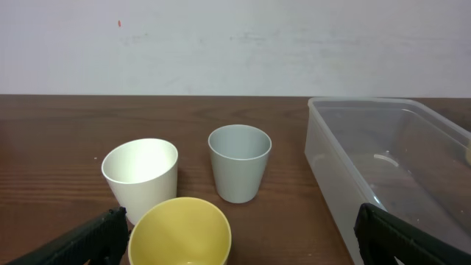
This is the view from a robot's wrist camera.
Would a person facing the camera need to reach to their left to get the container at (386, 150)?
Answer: yes
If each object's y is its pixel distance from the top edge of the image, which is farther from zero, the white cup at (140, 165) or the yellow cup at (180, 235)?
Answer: the yellow cup
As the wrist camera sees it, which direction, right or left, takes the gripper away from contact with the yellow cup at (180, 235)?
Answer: right
